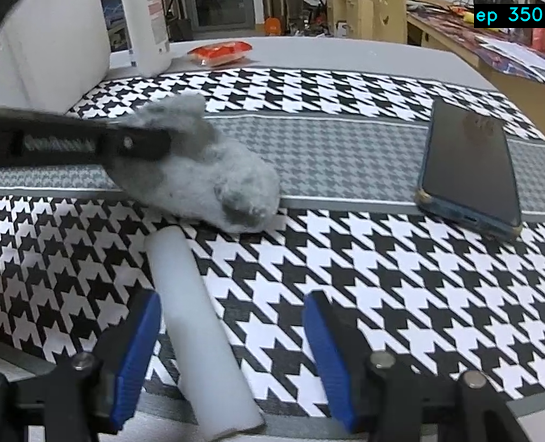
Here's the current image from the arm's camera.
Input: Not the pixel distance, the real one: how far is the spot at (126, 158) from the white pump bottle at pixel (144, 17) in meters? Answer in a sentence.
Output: A straight line from the spot at (126, 158) to the white pump bottle at pixel (144, 17) would be 0.263 m long.
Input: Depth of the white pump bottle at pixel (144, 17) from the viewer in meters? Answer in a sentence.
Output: The white pump bottle at pixel (144, 17) appears at a camera distance of 0.319 m.
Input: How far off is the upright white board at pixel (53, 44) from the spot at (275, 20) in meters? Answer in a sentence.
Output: A straight line from the spot at (275, 20) to the upright white board at pixel (53, 44) would be 3.218 m long.
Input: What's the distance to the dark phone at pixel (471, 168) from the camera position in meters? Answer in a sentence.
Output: Seen from the camera, the dark phone at pixel (471, 168) lies at a depth of 0.203 m.
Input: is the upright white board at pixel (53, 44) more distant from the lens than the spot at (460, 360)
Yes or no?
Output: yes
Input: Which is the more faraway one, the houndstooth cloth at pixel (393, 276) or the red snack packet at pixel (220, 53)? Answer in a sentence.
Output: Comparing the red snack packet at pixel (220, 53) and the houndstooth cloth at pixel (393, 276), the more distant object is the red snack packet.
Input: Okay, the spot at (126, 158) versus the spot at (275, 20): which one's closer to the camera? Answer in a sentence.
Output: Of the spot at (126, 158) and the spot at (275, 20), the shallower in depth is the spot at (126, 158).
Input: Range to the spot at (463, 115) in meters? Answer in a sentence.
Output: Looking through the camera, the spot at (463, 115) is about 0.260 m away.
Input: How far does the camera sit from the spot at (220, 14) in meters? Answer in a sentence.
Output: The camera sees the spot at (220, 14) at a depth of 3.391 m.
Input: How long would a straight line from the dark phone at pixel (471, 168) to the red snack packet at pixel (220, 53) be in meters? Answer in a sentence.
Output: The direct distance between the dark phone at pixel (471, 168) and the red snack packet at pixel (220, 53) works out to 0.307 m.
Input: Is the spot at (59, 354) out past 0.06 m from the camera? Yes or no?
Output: yes
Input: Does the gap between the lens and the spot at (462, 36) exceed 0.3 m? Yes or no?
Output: yes
